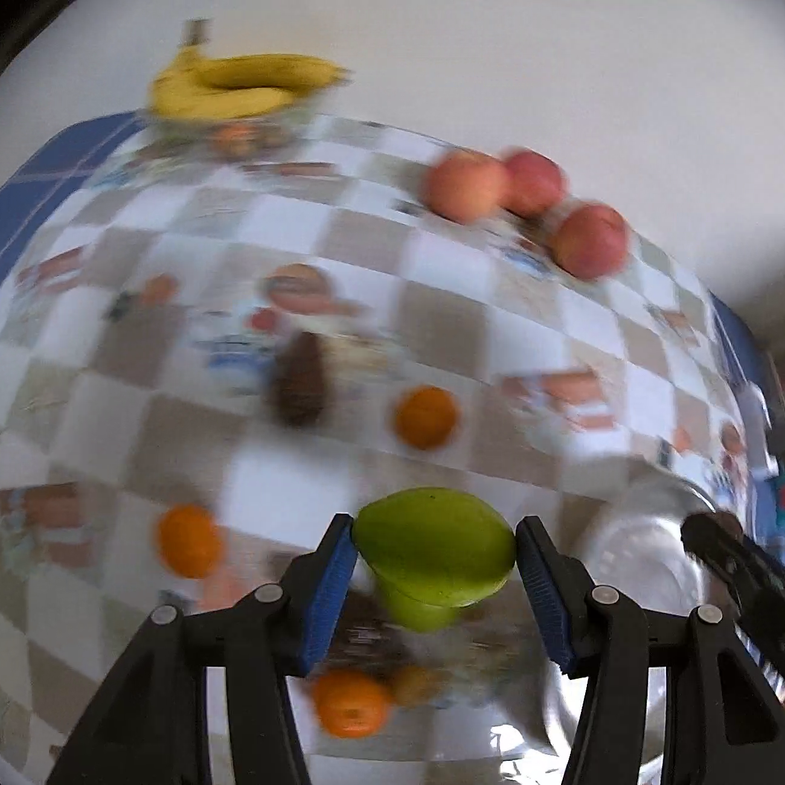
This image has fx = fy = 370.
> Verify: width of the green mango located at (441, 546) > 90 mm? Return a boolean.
false
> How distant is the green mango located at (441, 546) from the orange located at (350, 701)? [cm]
10.4
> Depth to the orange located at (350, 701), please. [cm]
13.1
